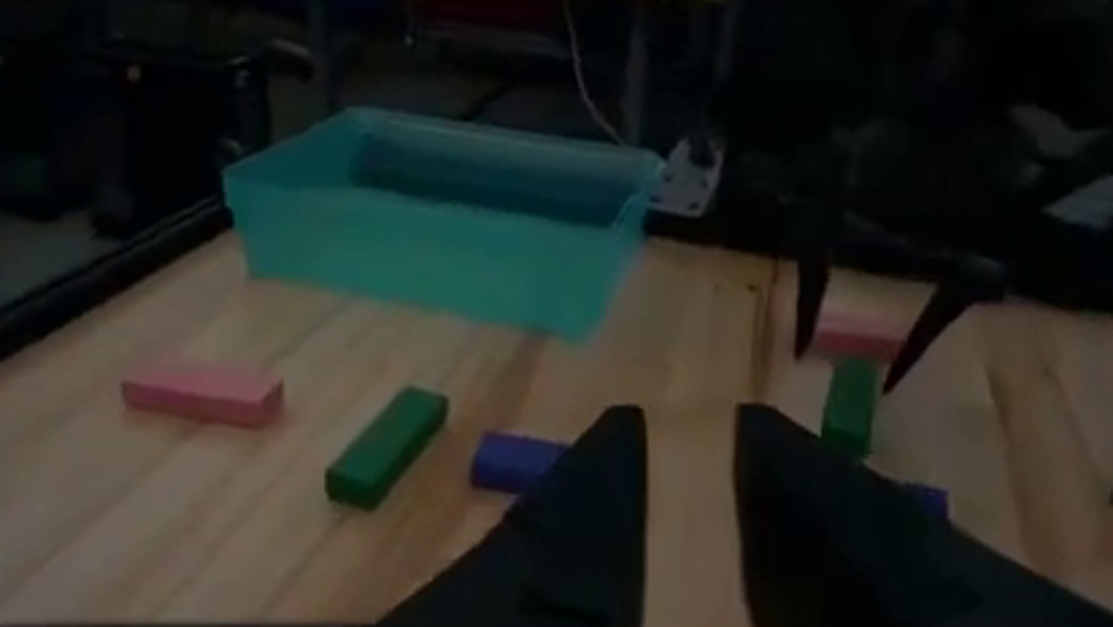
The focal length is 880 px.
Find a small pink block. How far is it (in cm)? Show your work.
Location: (206, 393)
Edge pixels: (122, 381), (281, 401)
Size in pixels = sqrt((281 - 122)**2 + (401 - 381)**2) = 160 px
Real size ~ 8.2 cm
Depth = focal length * real size / size in pixels = 880 * 8.2 / 160 = 45.1 cm
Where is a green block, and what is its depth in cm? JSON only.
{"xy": [363, 477], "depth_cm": 38.6}
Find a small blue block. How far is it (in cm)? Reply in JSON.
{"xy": [511, 460], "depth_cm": 40.8}
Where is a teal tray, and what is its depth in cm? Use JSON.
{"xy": [471, 220], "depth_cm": 52.4}
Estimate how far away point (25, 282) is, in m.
2.221
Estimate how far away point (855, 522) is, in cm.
7.3
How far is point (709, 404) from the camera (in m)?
0.489
